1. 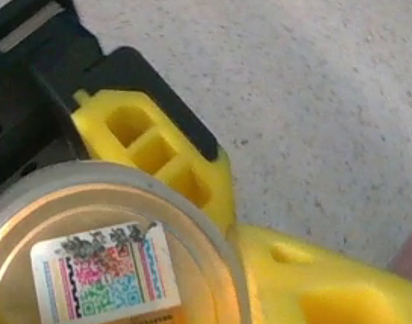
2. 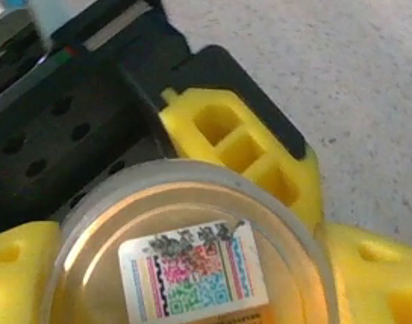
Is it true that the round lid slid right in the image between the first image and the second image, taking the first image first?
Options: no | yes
yes
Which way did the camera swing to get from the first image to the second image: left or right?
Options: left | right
left
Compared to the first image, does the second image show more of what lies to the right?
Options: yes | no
no
